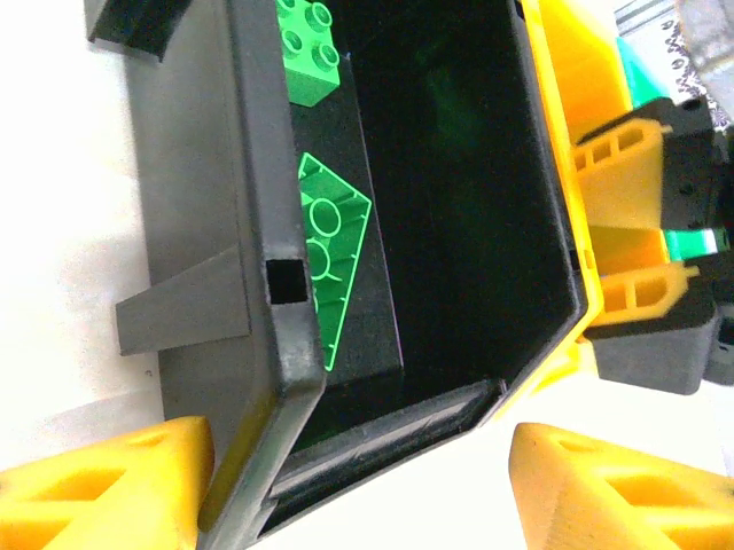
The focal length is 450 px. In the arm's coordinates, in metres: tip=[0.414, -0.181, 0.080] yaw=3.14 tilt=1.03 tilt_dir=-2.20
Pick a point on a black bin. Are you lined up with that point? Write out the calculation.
Black bin: at (459, 206)
Where the gripper would land if it went straight down: (312, 441)
Error right in the picture ≈ 0.069 m
Error up in the picture ≈ 0.086 m
Picture right, in the arm's axes = (cos(yaw), sin(yaw)) = (cos(3.14), sin(3.14)) = (-1.000, 0.002)
Picture up, in the arm's axes = (-sin(yaw), cos(yaw)) = (-0.002, -1.000)
Move = error right × picture right + error up × picture up = 0.069 × (-1.000, 0.002) + 0.086 × (-0.002, -1.000) = (-0.069, -0.086) m
New position = tip + move = (0.414, -0.181) + (-0.069, -0.086) = (0.345, -0.267) m
Length of the move = √((-0.069)² + (-0.086)²) = 0.110 m
Lined up (within 0.02 m)? 0.110 ≥ 0.02, so no
